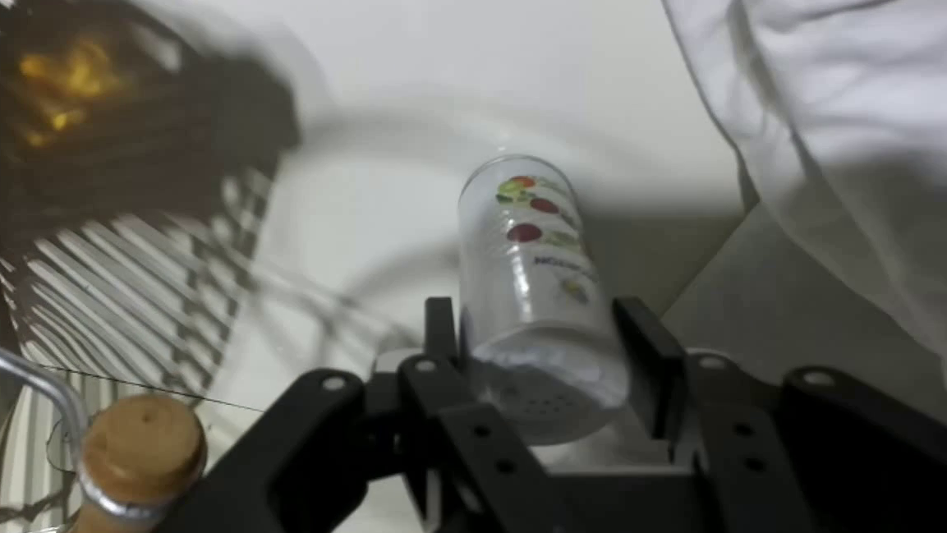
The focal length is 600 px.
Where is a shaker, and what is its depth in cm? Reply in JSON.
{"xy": [528, 244], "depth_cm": 16.2}
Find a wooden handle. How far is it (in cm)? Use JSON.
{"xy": [141, 450], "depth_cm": 10.7}
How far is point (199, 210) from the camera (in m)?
0.234
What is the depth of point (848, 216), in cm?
16.1
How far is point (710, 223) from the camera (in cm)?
21.0
